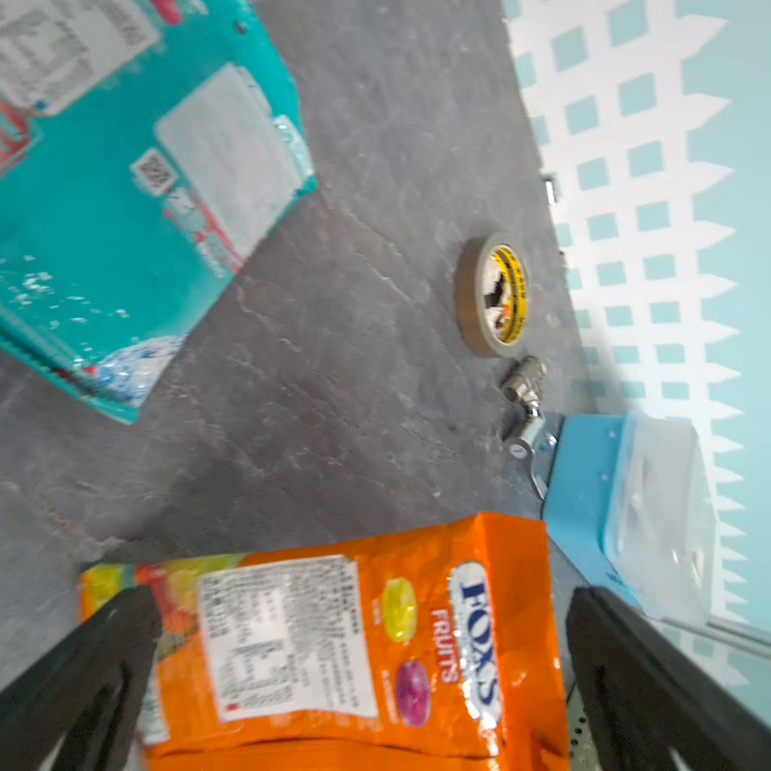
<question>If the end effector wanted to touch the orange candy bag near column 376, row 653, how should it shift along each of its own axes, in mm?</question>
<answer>7 to the right, 52 down, 24 forward</answer>
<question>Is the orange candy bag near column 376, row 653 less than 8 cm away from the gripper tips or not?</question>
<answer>Yes</answer>
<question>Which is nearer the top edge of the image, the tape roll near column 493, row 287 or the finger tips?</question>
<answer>The tape roll near column 493, row 287</answer>
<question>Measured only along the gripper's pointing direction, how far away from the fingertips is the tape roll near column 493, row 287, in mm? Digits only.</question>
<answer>304</answer>
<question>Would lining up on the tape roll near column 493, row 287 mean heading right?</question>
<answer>Yes</answer>
